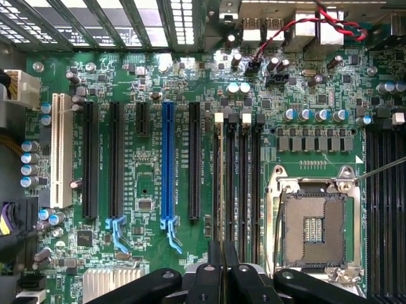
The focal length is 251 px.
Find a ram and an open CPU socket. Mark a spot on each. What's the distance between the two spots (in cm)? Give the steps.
Ram: at (221, 191), depth ≈ 19.6 cm
Open CPU socket: at (314, 228), depth ≈ 20.0 cm
Offset across the image ≈ 8.3 cm
Depth offset = 20.0 − 19.6 = 0.4 cm
Distance = √(offset across the image² + depth offset²) = √(8.3² + 0.4²) = 8.3 cm
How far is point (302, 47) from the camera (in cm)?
19.5
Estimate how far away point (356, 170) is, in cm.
20.2
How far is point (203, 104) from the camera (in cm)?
20.3
